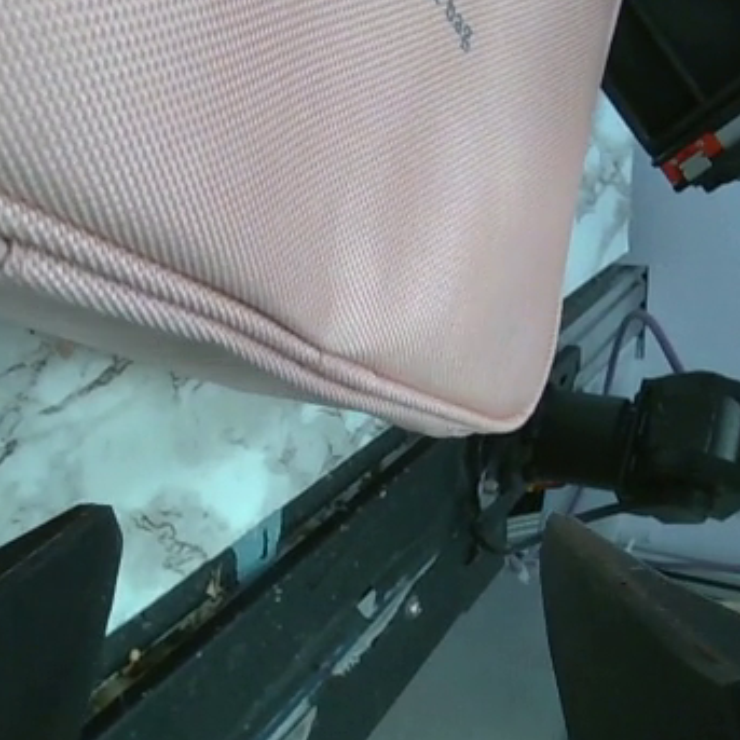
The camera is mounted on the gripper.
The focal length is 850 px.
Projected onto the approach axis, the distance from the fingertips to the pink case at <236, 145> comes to 33 mm.
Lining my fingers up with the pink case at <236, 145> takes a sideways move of 11 mm left.
